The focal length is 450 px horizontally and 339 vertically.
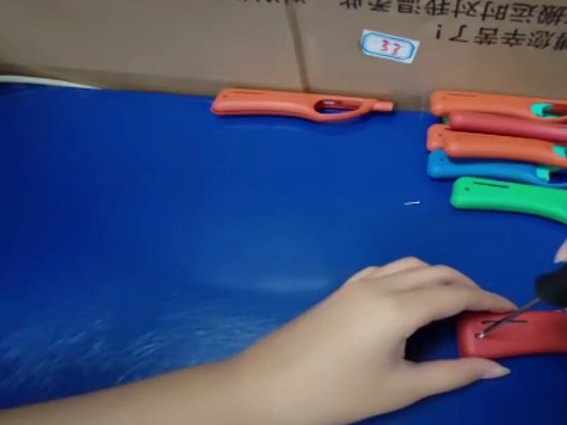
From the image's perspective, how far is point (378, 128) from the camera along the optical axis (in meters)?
0.387

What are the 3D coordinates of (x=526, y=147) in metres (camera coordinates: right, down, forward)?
(0.179, -0.065, 0.302)

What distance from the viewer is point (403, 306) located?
0.657 ft

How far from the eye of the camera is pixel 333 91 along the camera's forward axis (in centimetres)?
40.1

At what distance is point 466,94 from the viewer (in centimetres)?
34.9

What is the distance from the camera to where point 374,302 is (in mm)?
206

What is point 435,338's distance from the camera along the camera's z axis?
0.816 feet

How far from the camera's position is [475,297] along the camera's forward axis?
0.697ft

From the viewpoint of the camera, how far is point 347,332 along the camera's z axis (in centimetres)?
20.1

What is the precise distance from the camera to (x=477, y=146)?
30.3 cm
